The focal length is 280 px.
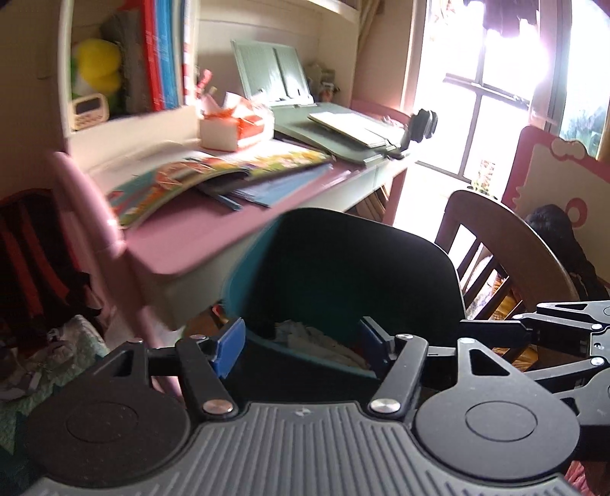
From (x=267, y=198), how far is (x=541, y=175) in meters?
1.028

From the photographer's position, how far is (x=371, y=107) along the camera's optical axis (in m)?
1.093

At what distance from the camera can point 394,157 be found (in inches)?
24.65

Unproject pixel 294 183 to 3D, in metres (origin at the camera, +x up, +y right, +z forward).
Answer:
(0.103, -0.012, 0.414)

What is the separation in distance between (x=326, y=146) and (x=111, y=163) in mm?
420

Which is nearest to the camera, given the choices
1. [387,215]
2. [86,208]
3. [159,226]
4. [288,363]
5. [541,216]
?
[288,363]

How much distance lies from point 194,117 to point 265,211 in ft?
1.238

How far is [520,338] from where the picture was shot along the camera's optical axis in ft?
0.454

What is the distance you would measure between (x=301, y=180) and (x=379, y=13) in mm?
1086

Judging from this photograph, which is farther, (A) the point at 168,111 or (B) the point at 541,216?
(B) the point at 541,216

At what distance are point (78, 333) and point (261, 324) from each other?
0.548 meters

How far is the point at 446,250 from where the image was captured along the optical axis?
51.8 cm

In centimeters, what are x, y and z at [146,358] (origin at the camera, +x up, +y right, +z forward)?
(-3.4, -5.0, 7.8)

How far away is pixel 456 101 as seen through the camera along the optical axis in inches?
83.99

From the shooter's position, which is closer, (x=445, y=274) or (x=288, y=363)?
(x=288, y=363)

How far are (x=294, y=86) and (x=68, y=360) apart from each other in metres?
1.028

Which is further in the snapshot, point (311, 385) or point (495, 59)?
point (495, 59)

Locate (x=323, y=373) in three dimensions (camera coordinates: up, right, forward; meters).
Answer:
(-0.084, 0.015, 0.189)

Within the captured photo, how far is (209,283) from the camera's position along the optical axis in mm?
306

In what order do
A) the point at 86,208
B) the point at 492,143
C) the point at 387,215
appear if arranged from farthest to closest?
1. the point at 492,143
2. the point at 387,215
3. the point at 86,208

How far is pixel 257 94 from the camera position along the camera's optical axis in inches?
28.40

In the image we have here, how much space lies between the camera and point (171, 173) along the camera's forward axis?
1.110 ft

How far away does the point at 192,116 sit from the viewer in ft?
1.803
